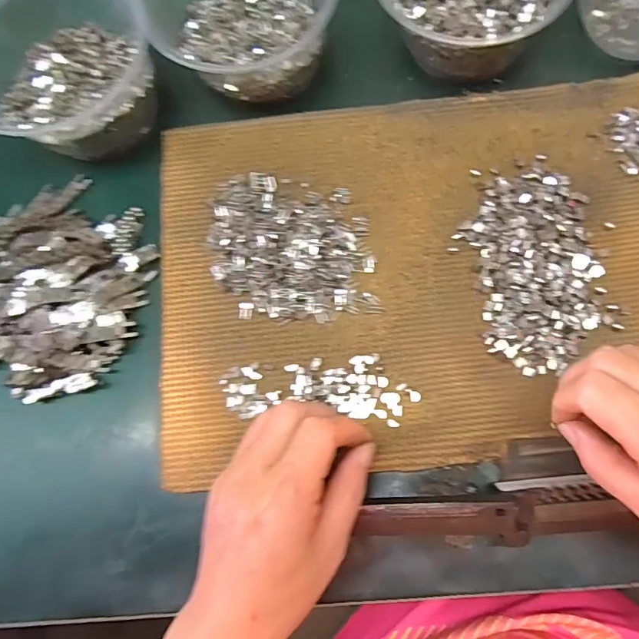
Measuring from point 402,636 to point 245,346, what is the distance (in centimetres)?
23.3

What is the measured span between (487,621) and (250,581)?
176 mm

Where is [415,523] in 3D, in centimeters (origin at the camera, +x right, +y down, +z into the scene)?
(5.8, 12.2, 25.5)

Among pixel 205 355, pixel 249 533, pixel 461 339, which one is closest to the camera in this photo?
pixel 249 533

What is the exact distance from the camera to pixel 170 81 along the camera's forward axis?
397 mm

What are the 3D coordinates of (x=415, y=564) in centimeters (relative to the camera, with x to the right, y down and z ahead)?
(6.1, 15.4, 26.7)

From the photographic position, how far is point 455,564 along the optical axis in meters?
0.26

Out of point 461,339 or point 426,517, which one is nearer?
point 426,517

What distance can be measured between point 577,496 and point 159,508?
260 mm

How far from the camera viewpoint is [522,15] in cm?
31.4

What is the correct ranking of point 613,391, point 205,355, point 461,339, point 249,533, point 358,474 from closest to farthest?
point 613,391
point 249,533
point 358,474
point 461,339
point 205,355

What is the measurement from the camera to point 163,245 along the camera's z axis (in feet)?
1.15

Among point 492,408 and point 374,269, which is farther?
point 374,269

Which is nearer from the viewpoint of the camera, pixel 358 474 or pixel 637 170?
pixel 358 474

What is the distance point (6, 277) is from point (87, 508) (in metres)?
0.16

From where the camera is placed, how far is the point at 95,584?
0.31 meters

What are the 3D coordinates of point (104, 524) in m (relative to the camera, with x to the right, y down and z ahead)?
(-0.135, 0.135, 0.314)

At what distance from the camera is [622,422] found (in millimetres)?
179

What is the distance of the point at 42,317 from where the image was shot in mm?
338

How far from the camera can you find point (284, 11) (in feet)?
1.22

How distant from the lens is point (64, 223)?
369 mm

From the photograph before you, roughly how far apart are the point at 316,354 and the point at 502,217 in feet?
0.51

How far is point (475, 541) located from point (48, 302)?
1.031ft
